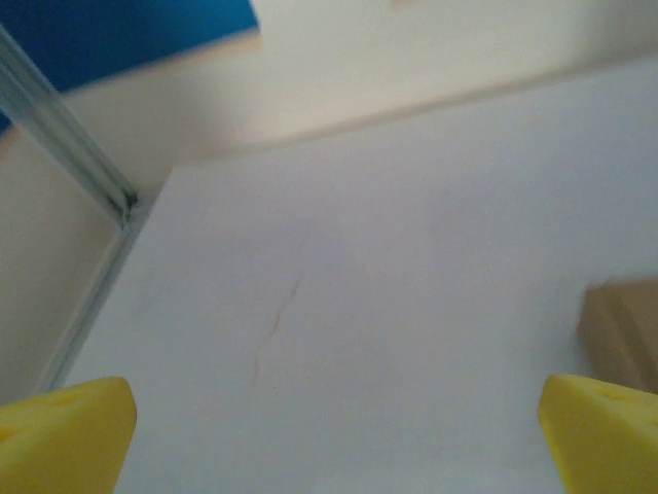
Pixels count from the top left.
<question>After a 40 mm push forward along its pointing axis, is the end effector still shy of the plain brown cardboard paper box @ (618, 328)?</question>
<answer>Yes</answer>
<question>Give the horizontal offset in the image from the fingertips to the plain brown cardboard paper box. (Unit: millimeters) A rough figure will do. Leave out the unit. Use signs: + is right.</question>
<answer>134</answer>
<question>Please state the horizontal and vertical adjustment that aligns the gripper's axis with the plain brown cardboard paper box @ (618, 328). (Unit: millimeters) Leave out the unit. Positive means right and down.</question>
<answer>(134, 44)</answer>
